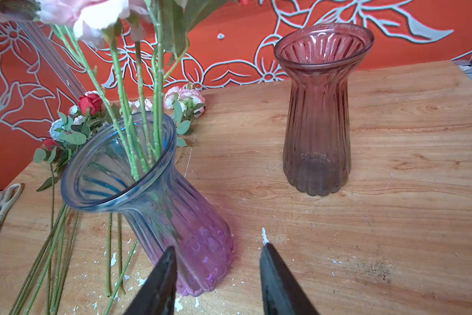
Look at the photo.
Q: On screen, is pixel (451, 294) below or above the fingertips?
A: below
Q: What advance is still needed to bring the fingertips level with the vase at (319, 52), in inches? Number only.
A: 8.8
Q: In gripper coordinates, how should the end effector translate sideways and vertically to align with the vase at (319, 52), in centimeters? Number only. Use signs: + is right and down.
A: (+12.4, -5.7)
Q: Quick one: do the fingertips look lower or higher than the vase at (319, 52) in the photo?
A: lower
